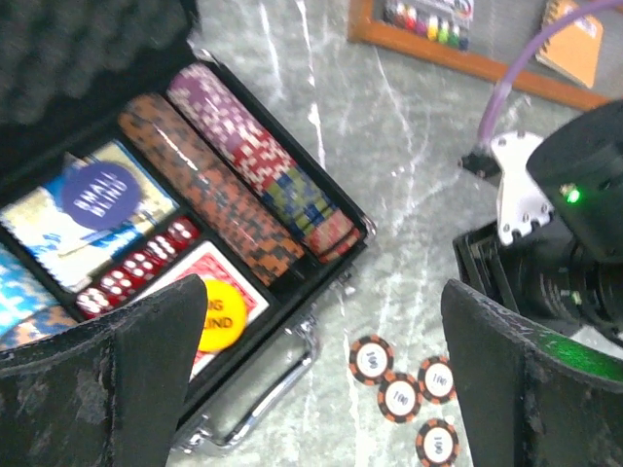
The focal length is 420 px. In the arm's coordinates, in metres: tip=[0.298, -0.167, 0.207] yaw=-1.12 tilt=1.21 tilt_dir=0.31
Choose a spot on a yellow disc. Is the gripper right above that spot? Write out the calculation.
Yellow disc: pixel (224, 326)
Spot straight below the gripper: (252, 324)
Gap right in the picture ≈ -0.020 m
Gap up in the picture ≈ -0.002 m
Picture right, in the arm's axes = (cos(yaw), sin(yaw)) = (cos(-1.12), sin(-1.12)) = (0.436, -0.900)
Picture up, in the arm's axes = (-sin(yaw), cos(yaw)) = (0.900, 0.436)
Move = gap right × picture right + gap up × picture up = -0.020 × (0.436, -0.900) + (-0.002) × (0.900, 0.436) = (-0.011, 0.017) m
New position = tip + move = (0.298, -0.167) + (-0.011, 0.017) = (0.287, -0.150) m
Distance to move = √((-0.011)² + 0.017²) = 0.02025 m
Lined up (within 0.02 m)? 0.02025 ≥ 0.02, so no
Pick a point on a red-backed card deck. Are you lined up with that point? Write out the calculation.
Red-backed card deck: pixel (204, 263)
Spot straight below the gripper: (252, 324)
Gap right in the picture ≈ -0.036 m
Gap up in the picture ≈ 0.042 m
Picture right, in the arm's axes = (cos(yaw), sin(yaw)) = (cos(-1.12), sin(-1.12)) = (0.436, -0.900)
Picture up, in the arm's axes = (-sin(yaw), cos(yaw)) = (0.900, 0.436)
Move = gap right × picture right + gap up × picture up = -0.036 × (0.436, -0.900) + 0.042 × (0.900, 0.436) = (0.022, 0.051) m
New position = tip + move = (0.298, -0.167) + (0.022, 0.051) = (0.320, -0.116) m
Distance to move = √(0.022² + 0.051²) = 0.056 m
Lined up (within 0.02 m)? 0.056 ≥ 0.02, so no
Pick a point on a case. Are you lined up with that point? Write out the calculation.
Case: pixel (41, 63)
Spot straight below the gripper: (252, 324)
Gap right in the picture ≈ -0.146 m
Gap up in the picture ≈ 0.148 m
Picture right, in the arm's axes = (cos(yaw), sin(yaw)) = (cos(-1.12), sin(-1.12)) = (0.436, -0.900)
Picture up, in the arm's axes = (-sin(yaw), cos(yaw)) = (0.900, 0.436)
Move = gap right × picture right + gap up × picture up = -0.146 × (0.436, -0.900) + 0.148 × (0.900, 0.436) = (0.070, 0.196) m
New position = tip + move = (0.298, -0.167) + (0.070, 0.196) = (0.368, 0.029) m
Distance to move = √(0.070² + 0.196²) = 0.208 m
Lined up (within 0.02 m)? 0.208 ≥ 0.02, so no
